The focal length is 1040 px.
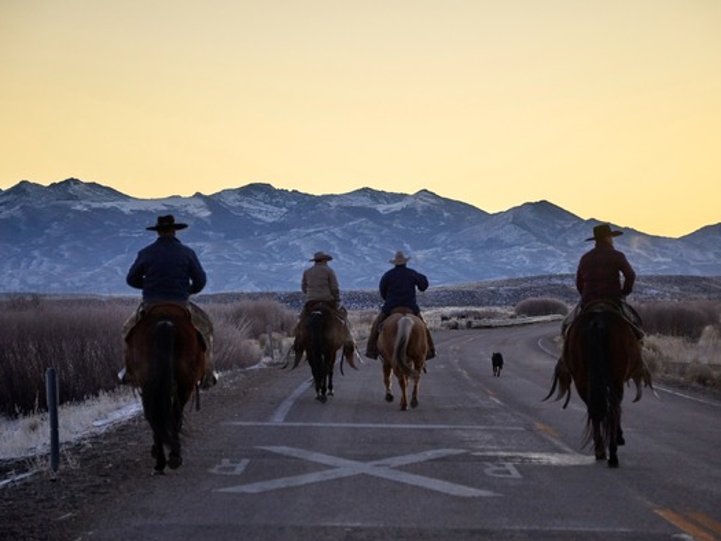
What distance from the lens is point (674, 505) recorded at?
9.39 meters

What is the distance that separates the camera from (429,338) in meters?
18.3

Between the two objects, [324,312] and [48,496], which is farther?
[324,312]

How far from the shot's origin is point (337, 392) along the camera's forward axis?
827 inches

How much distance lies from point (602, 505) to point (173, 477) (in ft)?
14.5

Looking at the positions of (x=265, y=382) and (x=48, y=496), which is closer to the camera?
(x=48, y=496)

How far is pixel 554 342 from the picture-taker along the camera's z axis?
49.4 metres

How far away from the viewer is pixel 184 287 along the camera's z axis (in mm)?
11860

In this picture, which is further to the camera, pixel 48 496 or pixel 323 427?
pixel 323 427

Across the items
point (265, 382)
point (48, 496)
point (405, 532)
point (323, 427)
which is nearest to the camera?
point (405, 532)

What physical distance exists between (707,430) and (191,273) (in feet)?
27.0

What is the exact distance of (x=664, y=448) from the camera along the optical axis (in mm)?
13288

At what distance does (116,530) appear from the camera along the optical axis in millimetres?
8448

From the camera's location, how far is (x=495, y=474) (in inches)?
431

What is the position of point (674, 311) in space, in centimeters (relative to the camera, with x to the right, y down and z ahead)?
(1838, 237, 6033)

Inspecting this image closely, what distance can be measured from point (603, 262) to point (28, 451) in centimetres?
814

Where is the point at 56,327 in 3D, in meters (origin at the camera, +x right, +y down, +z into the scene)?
(-7.52, 1.41, 25.76)

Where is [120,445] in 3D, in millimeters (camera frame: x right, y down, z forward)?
(-3136, 2285, 13555)

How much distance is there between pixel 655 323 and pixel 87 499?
53.2 metres

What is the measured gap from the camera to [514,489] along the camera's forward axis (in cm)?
1011

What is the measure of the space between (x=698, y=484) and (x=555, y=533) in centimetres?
301

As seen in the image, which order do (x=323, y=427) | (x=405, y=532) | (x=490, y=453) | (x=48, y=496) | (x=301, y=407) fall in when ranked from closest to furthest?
(x=405, y=532), (x=48, y=496), (x=490, y=453), (x=323, y=427), (x=301, y=407)

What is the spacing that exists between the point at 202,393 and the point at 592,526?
44.4 feet
